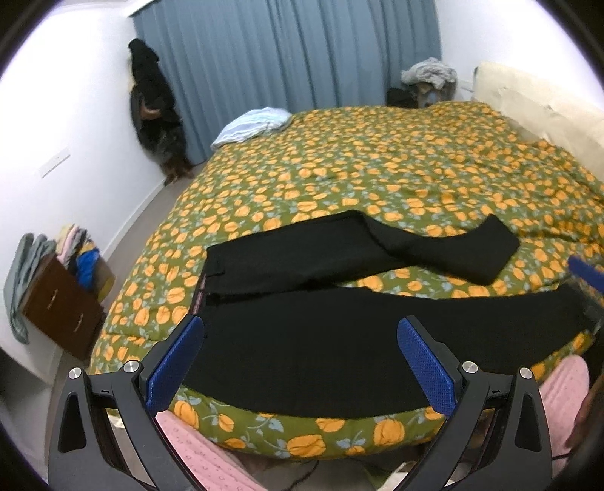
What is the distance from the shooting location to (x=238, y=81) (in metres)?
1.86

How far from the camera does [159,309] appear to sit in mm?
456

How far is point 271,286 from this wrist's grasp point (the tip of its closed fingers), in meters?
0.30

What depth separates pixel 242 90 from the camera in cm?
193.7

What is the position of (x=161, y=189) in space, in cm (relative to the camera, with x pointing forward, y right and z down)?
(225.9, -157.0, -70.0)

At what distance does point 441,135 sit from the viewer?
3.044ft

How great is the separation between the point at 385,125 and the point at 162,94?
2.03 m

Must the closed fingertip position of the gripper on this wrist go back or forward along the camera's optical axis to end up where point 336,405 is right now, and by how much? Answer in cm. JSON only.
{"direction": "forward", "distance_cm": 14.0}

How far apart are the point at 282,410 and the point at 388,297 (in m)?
0.25

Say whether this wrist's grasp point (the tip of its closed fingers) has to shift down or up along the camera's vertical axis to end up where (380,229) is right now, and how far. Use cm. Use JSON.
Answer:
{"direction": "up", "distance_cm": 8.1}

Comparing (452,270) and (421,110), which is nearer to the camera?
(452,270)

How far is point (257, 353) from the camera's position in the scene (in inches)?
13.47

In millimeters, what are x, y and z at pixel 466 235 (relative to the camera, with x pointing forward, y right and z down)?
(461, 406, -38)

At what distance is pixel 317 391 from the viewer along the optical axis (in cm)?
28.9

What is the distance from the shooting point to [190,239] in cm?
63.5

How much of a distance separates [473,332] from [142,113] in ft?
8.62

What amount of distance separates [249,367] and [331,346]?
132mm

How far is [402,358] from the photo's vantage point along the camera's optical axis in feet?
0.98

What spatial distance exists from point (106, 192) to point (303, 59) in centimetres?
221.1

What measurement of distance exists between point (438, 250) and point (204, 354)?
1.589ft

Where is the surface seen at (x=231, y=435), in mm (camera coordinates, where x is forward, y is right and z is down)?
(256, -101, 275)

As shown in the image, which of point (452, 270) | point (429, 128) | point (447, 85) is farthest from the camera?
point (447, 85)

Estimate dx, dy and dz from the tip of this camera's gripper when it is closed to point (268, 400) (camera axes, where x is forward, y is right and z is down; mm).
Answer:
(153, -44, 181)

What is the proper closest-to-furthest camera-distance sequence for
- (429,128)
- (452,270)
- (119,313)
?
(452,270)
(119,313)
(429,128)

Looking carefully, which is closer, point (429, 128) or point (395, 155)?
point (395, 155)

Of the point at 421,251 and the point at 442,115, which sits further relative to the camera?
the point at 442,115

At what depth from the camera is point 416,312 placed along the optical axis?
349 mm
